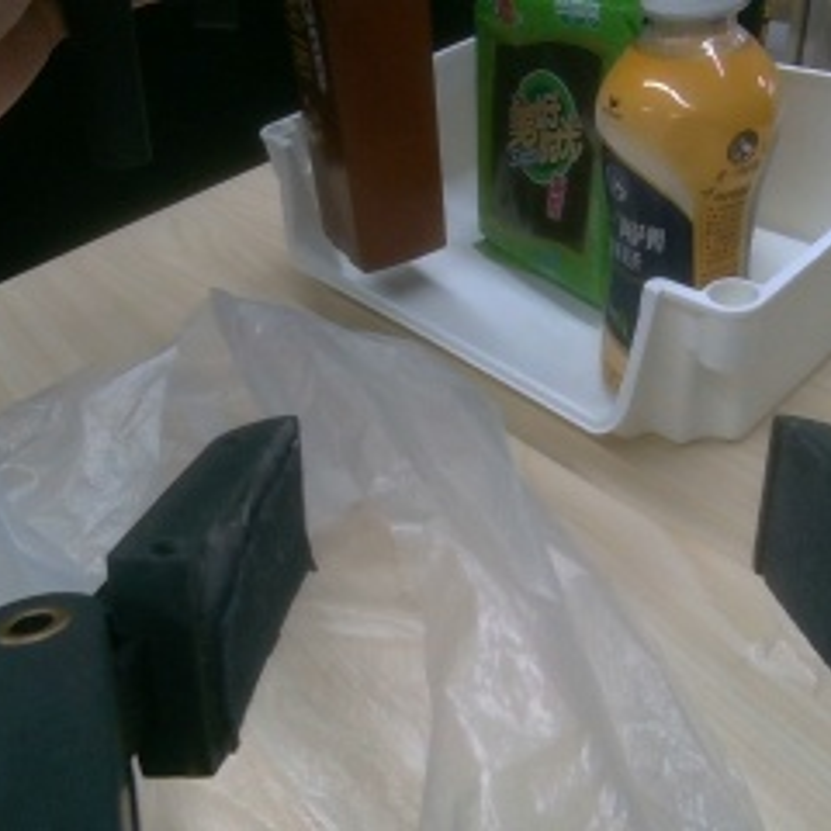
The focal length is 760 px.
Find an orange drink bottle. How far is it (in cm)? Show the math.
Location: (683, 157)
Edge pixels: (607, 190), (756, 190)
Size in pixels = 756 - 607 = 149 px
Physical size ≈ 4.8 cm
Depth = focal length * physical size / size in pixels = 760 * 4.8 / 149 = 24.5 cm
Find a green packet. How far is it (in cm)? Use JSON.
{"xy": [538, 140], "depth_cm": 35.9}
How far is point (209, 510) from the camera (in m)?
0.075
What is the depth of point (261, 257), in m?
0.466
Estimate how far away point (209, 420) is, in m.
0.246
